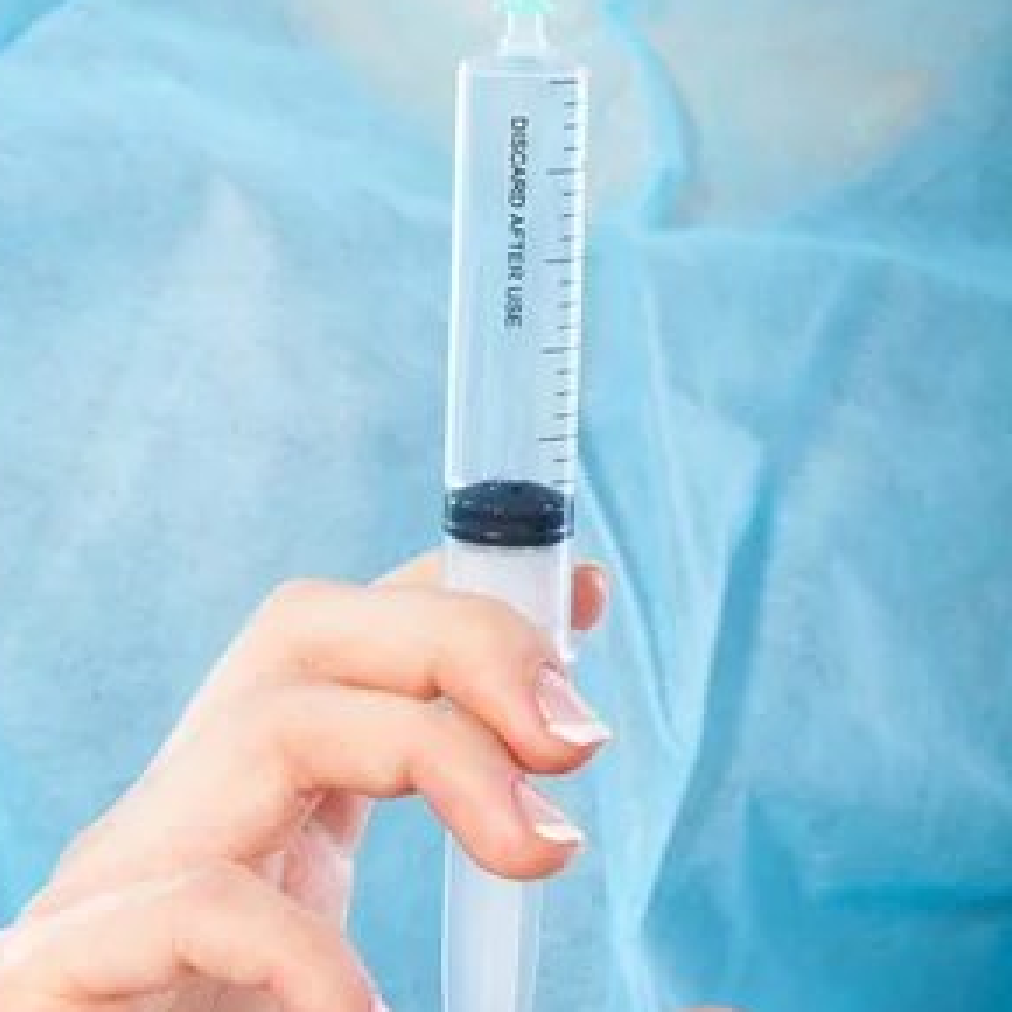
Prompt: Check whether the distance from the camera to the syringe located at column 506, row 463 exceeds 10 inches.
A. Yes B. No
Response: A. Yes

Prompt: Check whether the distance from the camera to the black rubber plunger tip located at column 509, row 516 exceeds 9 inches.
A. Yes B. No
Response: A. Yes

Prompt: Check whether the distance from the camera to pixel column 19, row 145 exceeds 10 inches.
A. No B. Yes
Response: B. Yes

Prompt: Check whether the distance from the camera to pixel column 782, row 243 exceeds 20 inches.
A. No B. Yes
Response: B. Yes

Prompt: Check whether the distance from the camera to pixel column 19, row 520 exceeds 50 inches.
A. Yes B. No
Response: B. No

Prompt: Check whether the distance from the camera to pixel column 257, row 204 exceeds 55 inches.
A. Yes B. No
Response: B. No

